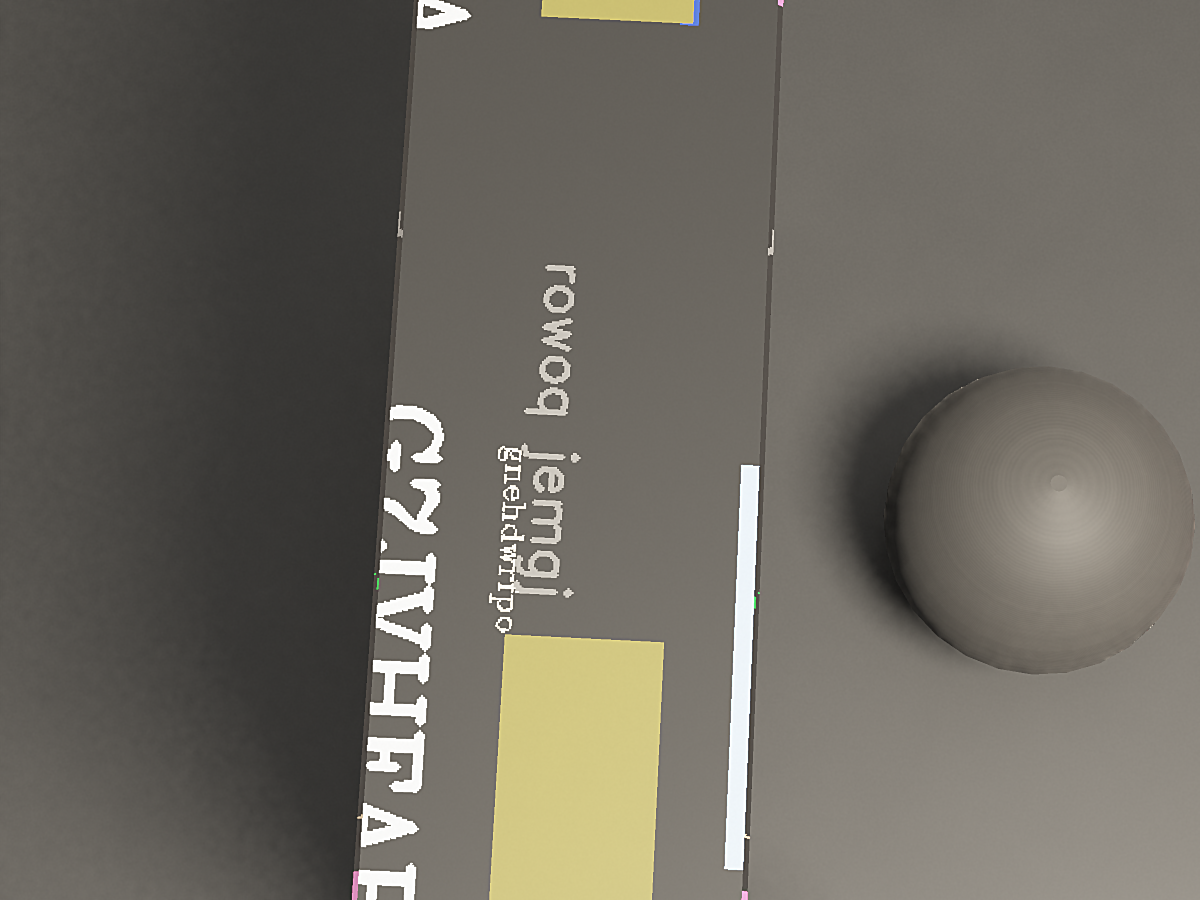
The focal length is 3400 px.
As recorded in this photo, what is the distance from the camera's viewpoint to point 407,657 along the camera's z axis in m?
0.475

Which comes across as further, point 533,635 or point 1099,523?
point 1099,523

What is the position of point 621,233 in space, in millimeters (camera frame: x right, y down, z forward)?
(3, -31, 491)

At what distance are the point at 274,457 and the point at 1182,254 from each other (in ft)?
0.704

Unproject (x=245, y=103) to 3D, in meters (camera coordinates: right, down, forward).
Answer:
(-0.083, -0.081, 0.795)

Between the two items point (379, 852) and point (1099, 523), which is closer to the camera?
point (379, 852)

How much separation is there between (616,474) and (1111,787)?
30.3cm

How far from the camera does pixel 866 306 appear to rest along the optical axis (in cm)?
78.2

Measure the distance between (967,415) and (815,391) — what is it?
0.066 meters

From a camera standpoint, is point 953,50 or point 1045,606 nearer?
point 1045,606

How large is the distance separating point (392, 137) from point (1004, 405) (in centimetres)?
16.7

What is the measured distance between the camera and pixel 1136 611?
0.715 m

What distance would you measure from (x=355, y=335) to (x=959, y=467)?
152 mm

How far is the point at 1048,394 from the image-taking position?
71.6 centimetres

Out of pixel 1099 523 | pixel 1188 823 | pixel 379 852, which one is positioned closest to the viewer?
pixel 379 852

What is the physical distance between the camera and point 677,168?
493 mm

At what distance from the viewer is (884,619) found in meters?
0.764

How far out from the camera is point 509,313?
488 millimetres

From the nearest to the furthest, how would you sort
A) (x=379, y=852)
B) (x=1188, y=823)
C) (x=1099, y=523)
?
(x=379, y=852) → (x=1099, y=523) → (x=1188, y=823)

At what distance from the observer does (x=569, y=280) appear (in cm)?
48.9

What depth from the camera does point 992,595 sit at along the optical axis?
70.9 cm

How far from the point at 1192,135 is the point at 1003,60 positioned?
0.047 meters

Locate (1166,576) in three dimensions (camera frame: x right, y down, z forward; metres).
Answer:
(0.120, 0.027, 0.716)
